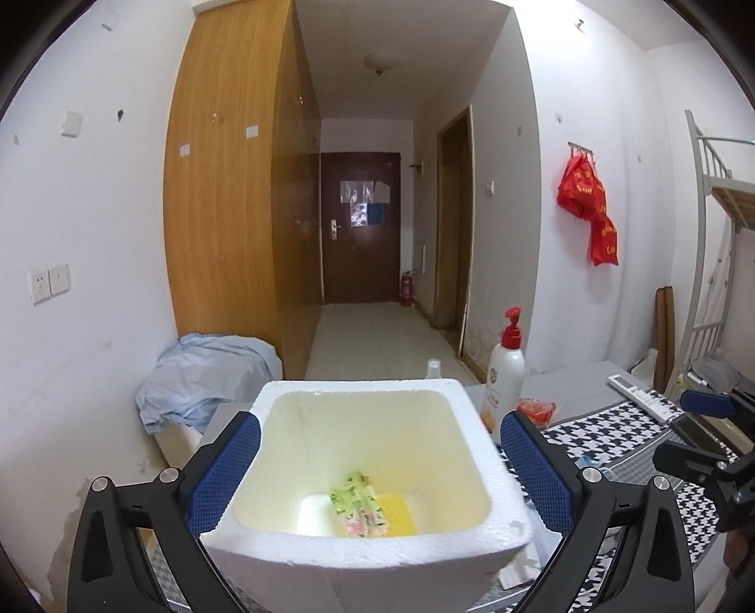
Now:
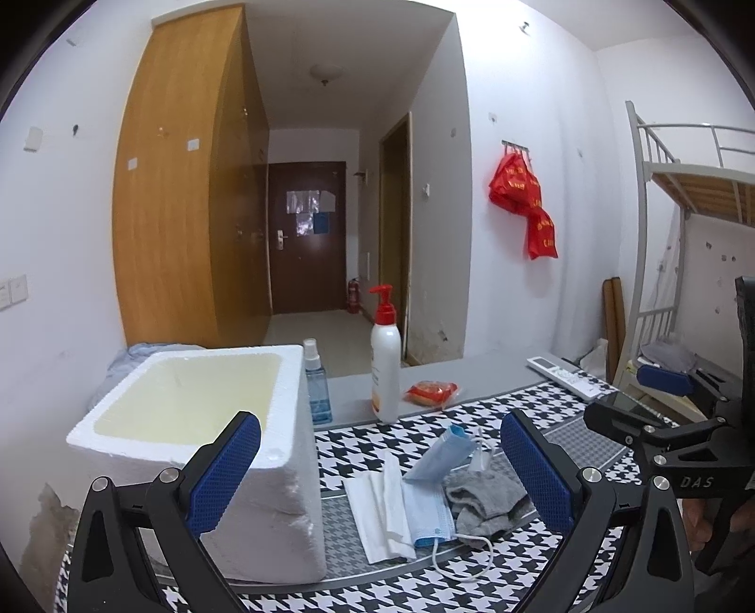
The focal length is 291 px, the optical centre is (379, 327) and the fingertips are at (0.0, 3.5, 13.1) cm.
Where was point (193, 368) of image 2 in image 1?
[324, 404]
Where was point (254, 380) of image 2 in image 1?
[410, 423]
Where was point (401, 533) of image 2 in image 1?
[535, 559]
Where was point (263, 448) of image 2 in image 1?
[501, 523]
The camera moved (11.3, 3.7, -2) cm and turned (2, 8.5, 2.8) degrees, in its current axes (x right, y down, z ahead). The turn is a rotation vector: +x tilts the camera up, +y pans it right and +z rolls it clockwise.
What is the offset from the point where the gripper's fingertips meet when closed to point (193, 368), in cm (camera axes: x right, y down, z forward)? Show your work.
Same point in image 1: (324, 404)
Lens distortion: too large to triangulate
Depth ≈ 25.5 cm
Right of the camera ≈ -19.3 cm
Down from the camera ≈ 4.2 cm
Offset = (right, down, depth) − fingertips = (-19.3, 4.2, 25.5) − (0.0, 3.5, 13.1) = (-19.3, 0.7, 12.4) cm
Between the fingers? no
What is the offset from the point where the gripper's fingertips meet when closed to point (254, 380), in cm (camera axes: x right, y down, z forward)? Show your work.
Same point in image 1: (410, 423)
Lens distortion: too large to triangulate
Depth ≈ 26.9 cm
Right of the camera ≈ -12.5 cm
Down from the camera ≈ 5.3 cm
Offset = (right, down, depth) − fingertips = (-12.5, 5.3, 26.9) − (0.0, 3.5, 13.1) = (-12.5, 1.8, 13.8) cm
Between the fingers? no
